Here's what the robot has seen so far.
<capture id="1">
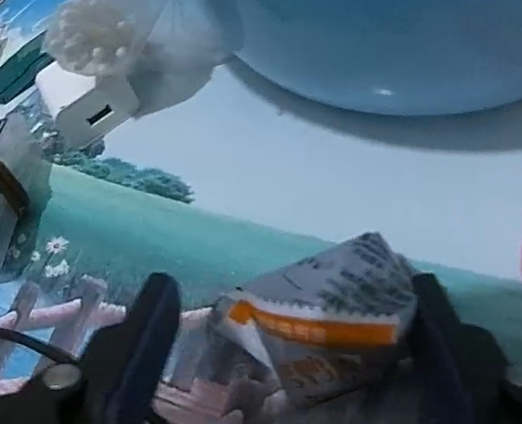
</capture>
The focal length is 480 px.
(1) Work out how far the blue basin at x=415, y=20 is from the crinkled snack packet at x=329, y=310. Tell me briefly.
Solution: I'd say 7.6 centimetres.
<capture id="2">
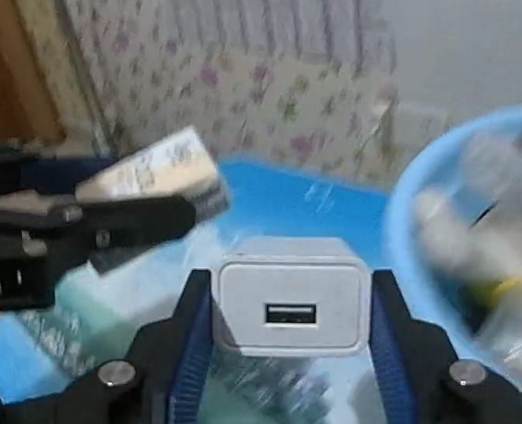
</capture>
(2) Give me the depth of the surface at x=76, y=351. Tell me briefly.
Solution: 31.3 centimetres.
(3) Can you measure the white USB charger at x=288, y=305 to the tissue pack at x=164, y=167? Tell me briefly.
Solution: Around 9.1 centimetres.
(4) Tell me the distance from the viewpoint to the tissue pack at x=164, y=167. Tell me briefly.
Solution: About 18.2 centimetres.
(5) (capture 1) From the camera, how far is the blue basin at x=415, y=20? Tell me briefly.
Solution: Around 11.3 centimetres.
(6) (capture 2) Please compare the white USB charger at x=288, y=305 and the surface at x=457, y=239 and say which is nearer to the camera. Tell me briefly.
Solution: Should be the white USB charger at x=288, y=305.
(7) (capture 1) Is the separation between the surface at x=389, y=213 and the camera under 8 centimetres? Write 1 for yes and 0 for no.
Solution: 0
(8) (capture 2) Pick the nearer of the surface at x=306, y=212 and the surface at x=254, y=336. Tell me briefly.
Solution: Should be the surface at x=254, y=336.
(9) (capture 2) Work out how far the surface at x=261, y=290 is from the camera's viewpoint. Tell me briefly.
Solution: It's about 11.2 centimetres away.
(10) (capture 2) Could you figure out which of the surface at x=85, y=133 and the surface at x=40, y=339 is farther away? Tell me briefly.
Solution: That's the surface at x=85, y=133.
